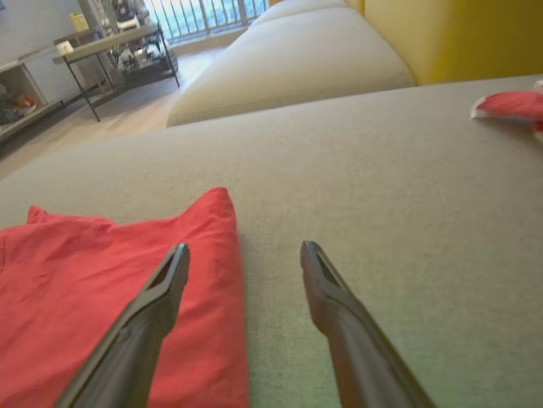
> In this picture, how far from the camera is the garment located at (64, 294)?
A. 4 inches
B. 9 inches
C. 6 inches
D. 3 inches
C. 6 inches
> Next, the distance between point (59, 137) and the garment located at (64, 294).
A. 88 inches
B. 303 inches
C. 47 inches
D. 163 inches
A. 88 inches
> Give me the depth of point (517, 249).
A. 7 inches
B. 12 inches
A. 7 inches
